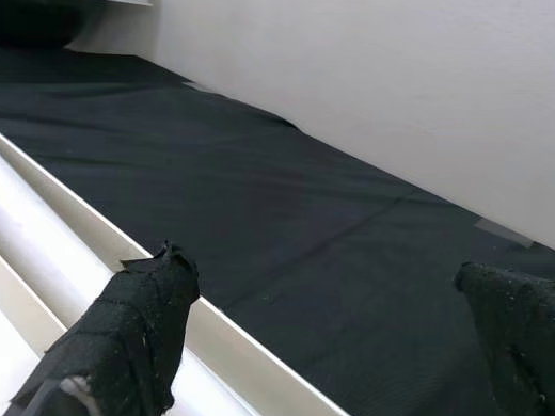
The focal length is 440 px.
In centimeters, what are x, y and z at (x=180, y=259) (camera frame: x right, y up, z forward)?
(-2.1, -1.2, 9.9)

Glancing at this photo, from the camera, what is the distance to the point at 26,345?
0.617 ft

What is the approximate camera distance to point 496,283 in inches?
3.48

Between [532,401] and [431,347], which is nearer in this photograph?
[532,401]

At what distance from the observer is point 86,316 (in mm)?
72

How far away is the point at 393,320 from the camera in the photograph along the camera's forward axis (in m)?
0.29

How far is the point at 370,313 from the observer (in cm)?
29.7

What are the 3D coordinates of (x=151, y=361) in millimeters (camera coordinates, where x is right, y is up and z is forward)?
(-22, -27, 76)

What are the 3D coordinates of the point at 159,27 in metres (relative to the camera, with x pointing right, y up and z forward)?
(-0.218, 0.335, 0.828)

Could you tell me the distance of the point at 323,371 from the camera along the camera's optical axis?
9.36 inches

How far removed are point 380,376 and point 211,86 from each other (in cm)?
65.9

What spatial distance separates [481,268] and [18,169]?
0.28m

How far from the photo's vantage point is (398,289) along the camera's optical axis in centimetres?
33.2

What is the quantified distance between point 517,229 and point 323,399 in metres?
0.42

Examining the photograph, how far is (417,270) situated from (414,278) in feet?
0.06

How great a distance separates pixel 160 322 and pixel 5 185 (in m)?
0.22

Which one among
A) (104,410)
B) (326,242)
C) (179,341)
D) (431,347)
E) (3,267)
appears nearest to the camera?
(104,410)

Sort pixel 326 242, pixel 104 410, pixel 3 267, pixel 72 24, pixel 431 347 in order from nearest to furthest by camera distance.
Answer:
pixel 104 410 → pixel 3 267 → pixel 431 347 → pixel 326 242 → pixel 72 24

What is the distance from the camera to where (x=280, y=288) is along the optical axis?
301mm

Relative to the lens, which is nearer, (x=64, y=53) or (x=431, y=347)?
(x=431, y=347)

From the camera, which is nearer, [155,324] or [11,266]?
[155,324]

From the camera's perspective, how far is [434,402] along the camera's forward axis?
0.23 m

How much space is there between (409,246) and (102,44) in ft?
2.39
